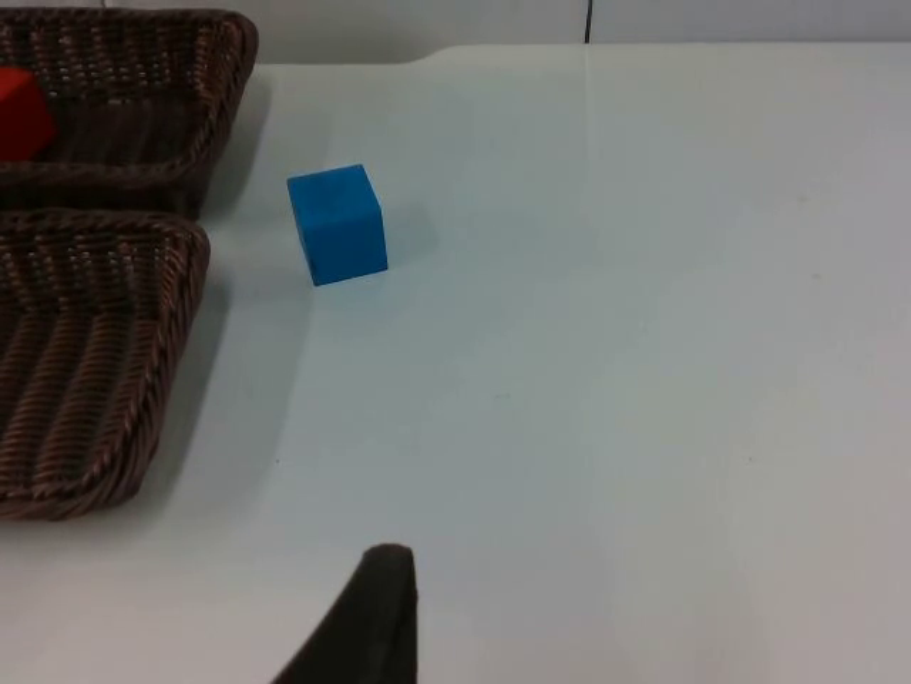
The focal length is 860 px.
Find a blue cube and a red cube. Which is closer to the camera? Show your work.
Blue cube: pixel (333, 203), depth ≈ 52.3 cm
Red cube: pixel (26, 124), depth ≈ 59.1 cm
Depths: 52.3 < 59.1
Answer: blue cube
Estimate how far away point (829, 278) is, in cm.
54.1
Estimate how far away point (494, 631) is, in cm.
39.8
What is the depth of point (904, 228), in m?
0.568
